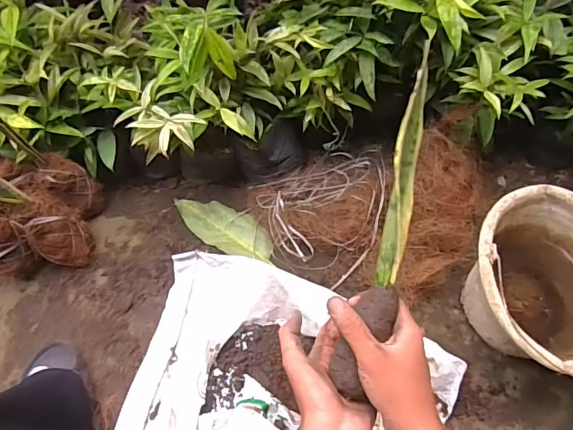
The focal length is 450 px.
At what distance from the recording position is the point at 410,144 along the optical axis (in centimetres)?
42.8

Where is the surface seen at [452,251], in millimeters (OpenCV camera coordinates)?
(262, 57, 721)

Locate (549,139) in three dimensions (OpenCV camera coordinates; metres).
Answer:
(0.482, -0.139, 0.839)

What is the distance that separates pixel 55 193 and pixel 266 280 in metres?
0.381

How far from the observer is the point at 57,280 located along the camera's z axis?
2.536 feet

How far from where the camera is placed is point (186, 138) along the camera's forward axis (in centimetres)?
65.0

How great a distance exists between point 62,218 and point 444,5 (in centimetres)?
65.0

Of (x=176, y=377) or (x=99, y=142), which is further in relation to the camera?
(x=99, y=142)

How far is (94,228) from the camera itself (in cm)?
82.0

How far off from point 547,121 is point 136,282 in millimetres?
787

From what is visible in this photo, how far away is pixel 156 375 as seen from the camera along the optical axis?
0.672 meters

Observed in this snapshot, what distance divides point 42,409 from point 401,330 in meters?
0.307

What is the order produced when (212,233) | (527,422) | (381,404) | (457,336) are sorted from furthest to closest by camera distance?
(212,233) → (457,336) → (527,422) → (381,404)

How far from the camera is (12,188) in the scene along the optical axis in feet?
2.171

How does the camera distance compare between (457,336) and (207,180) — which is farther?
(207,180)

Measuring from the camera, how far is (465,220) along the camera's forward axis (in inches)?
28.57

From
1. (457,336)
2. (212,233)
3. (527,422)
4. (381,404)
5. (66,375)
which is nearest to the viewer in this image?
(381,404)

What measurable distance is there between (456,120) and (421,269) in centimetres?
25.7

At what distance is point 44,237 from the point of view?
701 millimetres

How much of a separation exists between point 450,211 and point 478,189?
66 mm

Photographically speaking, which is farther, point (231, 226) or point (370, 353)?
point (231, 226)

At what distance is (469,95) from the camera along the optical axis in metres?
0.736

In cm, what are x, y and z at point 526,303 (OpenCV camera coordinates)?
(37.2, 13.7, 71.4)
